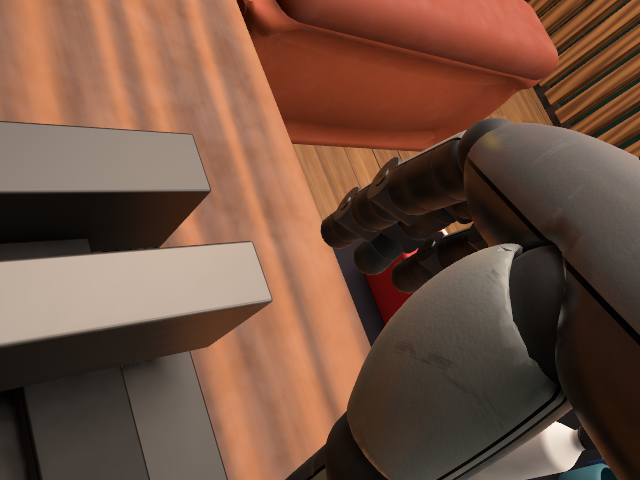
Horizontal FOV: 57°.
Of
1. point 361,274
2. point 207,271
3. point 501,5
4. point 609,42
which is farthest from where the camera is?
point 609,42

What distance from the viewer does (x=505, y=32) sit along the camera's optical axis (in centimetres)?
102.3

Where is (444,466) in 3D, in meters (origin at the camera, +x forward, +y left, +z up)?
(0.082, -0.017, -0.032)

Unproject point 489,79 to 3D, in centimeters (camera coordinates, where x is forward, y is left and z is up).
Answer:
(115.9, -33.3, 31.5)

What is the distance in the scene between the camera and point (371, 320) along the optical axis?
0.925 meters

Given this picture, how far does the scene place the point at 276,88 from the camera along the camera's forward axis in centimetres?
90.5

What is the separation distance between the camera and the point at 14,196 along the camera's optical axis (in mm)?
269

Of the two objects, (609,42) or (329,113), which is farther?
(609,42)

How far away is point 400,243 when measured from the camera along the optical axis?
18.1 cm

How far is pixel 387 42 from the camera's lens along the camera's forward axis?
86.8cm

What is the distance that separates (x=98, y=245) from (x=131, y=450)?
122mm

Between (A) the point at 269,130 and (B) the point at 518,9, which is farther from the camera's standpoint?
(B) the point at 518,9

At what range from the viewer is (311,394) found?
0.428 meters

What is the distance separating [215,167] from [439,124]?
34.74 inches

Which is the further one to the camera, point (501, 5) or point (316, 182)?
point (316, 182)

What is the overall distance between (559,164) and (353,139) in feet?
3.565

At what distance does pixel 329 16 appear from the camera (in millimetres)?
761

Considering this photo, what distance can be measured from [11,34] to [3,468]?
29.4 cm

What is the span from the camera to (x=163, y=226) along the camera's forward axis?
0.357 meters

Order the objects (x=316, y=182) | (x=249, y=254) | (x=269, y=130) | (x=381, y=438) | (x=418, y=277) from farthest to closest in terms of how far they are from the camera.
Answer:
(x=316, y=182) → (x=269, y=130) → (x=249, y=254) → (x=418, y=277) → (x=381, y=438)

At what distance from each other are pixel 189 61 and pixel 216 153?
0.308ft

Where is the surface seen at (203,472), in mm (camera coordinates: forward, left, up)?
(336, 66, -133)

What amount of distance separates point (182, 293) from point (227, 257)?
3.3cm
